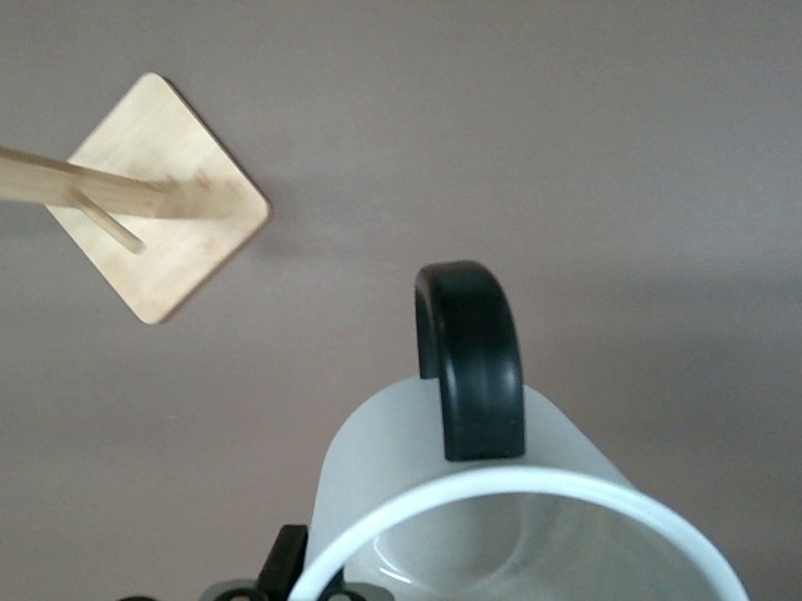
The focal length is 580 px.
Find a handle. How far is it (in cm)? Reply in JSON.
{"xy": [468, 348], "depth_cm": 11.3}
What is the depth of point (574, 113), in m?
0.442
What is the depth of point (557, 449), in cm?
12.0
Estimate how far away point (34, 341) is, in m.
0.563
